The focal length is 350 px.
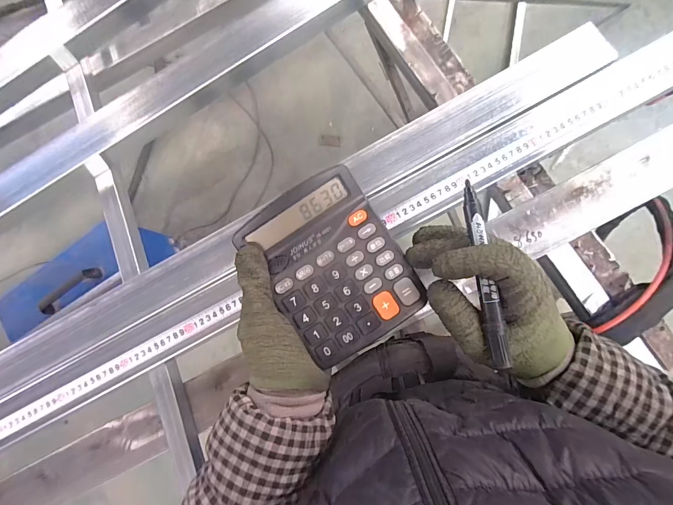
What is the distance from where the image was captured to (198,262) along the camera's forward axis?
1.548ft

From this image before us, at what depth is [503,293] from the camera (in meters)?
0.263

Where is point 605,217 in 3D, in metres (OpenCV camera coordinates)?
(0.367, -0.047, 0.493)

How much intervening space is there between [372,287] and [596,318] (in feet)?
1.449

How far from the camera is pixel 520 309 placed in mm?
260

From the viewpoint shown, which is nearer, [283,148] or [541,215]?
[541,215]

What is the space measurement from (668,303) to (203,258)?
0.671 metres

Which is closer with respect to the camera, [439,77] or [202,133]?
[439,77]

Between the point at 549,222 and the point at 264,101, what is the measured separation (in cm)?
124.0

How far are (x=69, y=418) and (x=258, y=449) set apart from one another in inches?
59.15

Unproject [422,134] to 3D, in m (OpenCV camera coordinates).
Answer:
(0.110, -0.153, 0.464)

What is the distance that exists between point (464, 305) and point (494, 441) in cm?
9.3

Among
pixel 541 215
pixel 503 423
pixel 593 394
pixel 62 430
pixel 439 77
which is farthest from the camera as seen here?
pixel 62 430

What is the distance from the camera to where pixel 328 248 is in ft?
1.005

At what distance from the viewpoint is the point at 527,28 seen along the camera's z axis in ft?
4.734

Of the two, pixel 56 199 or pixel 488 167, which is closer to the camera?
pixel 488 167

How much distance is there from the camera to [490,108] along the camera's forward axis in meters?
0.461

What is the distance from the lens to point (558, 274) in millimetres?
570

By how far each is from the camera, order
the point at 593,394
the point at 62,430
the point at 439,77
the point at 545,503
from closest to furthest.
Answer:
the point at 545,503 → the point at 593,394 → the point at 439,77 → the point at 62,430

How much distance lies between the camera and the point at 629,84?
45.1 centimetres

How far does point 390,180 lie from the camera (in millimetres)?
465

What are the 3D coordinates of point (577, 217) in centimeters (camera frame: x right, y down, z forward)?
(33.2, -4.8, 49.6)

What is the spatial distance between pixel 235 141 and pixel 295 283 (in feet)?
4.027
